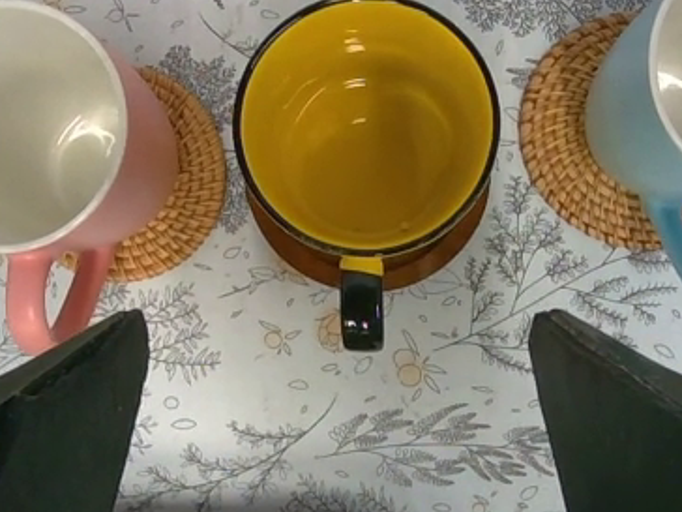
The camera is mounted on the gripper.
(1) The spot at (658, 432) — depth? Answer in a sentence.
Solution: In camera coordinates, the spot at (658, 432) has a depth of 9.2 cm.
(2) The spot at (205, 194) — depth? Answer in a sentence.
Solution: In camera coordinates, the spot at (205, 194) has a depth of 33.1 cm.
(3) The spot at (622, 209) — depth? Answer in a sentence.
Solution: In camera coordinates, the spot at (622, 209) has a depth of 32.5 cm.
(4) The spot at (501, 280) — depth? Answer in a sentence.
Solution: In camera coordinates, the spot at (501, 280) has a depth of 33.3 cm.
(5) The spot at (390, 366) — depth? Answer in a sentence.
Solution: In camera coordinates, the spot at (390, 366) has a depth of 33.4 cm.
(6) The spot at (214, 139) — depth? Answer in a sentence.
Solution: In camera coordinates, the spot at (214, 139) has a depth of 33.2 cm.
